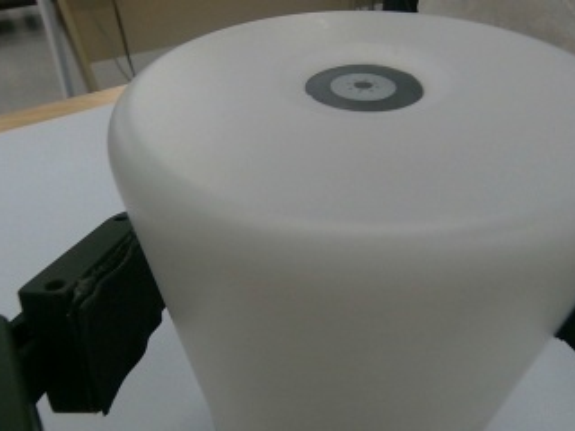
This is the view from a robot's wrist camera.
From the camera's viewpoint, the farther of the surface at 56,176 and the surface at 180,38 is the surface at 180,38.
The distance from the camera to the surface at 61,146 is 29 centimeters.
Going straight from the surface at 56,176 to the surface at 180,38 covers 139 centimeters.
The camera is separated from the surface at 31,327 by 7 centimeters.
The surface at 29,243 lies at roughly 21 centimeters from the camera.
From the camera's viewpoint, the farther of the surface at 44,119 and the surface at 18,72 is the surface at 18,72.
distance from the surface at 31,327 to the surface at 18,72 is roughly 271 centimeters
